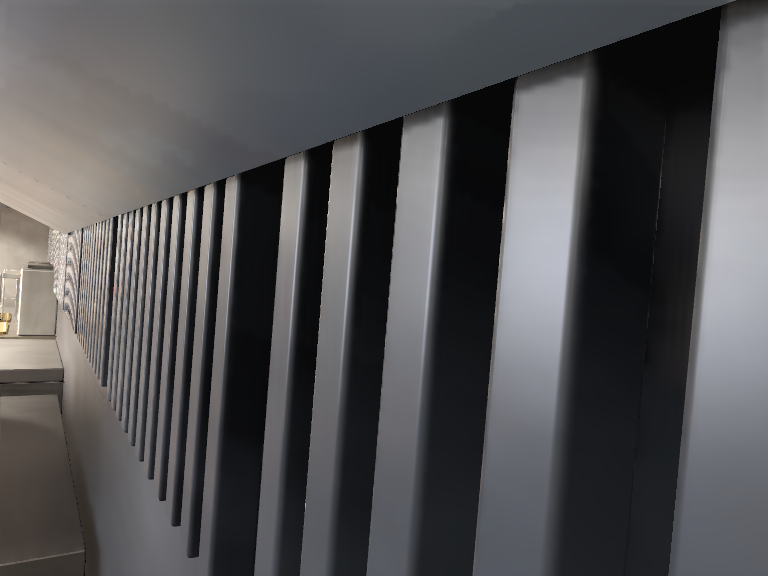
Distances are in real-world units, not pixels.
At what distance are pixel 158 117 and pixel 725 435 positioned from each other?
228mm

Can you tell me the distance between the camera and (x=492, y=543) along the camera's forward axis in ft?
0.379

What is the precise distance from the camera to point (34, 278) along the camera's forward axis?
2.172 m

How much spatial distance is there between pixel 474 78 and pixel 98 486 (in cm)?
94.7

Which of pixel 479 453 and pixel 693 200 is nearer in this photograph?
pixel 693 200

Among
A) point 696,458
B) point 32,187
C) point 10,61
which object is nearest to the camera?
point 696,458

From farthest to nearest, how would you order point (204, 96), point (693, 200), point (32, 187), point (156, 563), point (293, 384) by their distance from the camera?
point (32, 187) > point (156, 563) > point (293, 384) > point (204, 96) > point (693, 200)

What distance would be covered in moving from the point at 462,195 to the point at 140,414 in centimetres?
40.8

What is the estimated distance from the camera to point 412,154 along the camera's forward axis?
0.485 ft

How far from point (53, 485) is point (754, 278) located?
115.6 cm

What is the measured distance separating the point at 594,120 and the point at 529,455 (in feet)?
0.209

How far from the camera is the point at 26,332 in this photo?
2169 millimetres

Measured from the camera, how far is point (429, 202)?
0.460 feet

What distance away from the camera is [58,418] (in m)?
1.371

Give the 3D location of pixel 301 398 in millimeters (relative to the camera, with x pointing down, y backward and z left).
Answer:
(42, -212, 31)

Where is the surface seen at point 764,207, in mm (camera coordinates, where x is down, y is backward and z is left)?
(-11, -76, -51)

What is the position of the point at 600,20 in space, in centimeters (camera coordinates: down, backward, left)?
(-4.2, -8.9, -3.4)

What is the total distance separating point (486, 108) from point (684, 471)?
0.095 metres

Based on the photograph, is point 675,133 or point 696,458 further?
point 675,133

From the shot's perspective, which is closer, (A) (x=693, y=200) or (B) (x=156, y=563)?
(A) (x=693, y=200)

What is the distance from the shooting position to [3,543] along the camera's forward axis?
77.9cm

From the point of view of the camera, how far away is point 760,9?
7.8 centimetres

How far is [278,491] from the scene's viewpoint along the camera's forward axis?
0.212 metres
